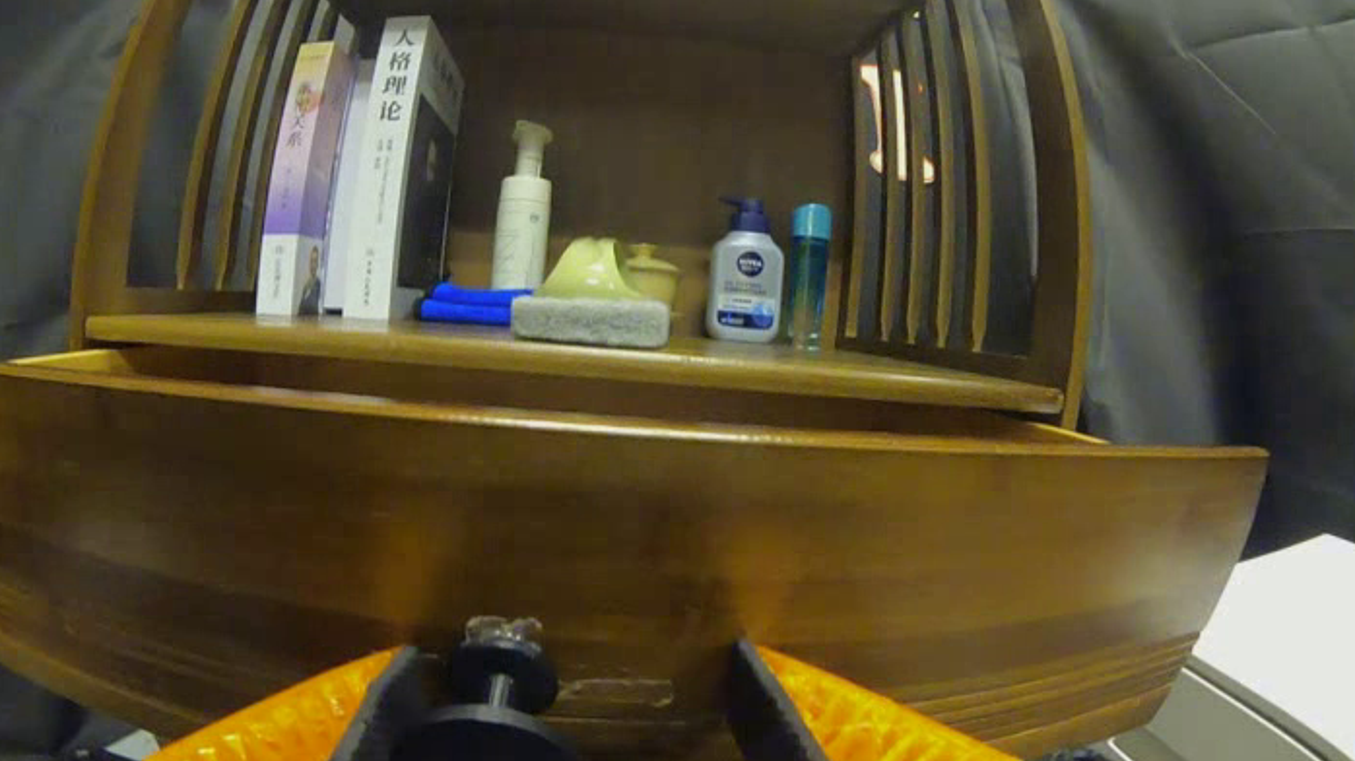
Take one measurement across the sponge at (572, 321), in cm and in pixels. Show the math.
True size ≈ 7.4 cm
Opposite edges: (511, 320), (670, 323)
Size in the image = √((670 - 511)² + (323 - 320)²) = 159 px
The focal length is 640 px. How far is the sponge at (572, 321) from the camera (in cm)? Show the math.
Depth = focal length · true size / size in the image = 640 · 7.4 / 159 = 29.8 cm
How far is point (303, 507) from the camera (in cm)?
13.4
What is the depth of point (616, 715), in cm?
14.2
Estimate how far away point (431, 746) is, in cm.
10.5
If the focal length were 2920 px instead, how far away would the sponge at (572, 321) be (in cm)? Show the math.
Depth = focal length · true size / size in the image = 2920 · 7.4 / 159 = 135.9 cm
